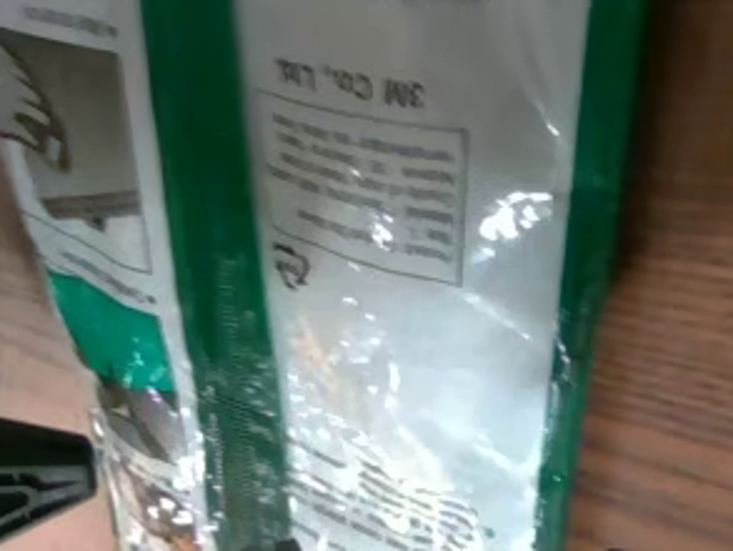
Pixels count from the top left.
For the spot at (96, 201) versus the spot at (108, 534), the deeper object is the spot at (108, 534).
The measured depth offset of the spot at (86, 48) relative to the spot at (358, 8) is 3.3 centimetres.
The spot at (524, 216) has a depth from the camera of 10.5 centimetres.
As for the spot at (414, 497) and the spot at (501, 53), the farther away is the spot at (414, 497).
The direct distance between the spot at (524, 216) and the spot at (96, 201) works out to 8.2 centimetres.
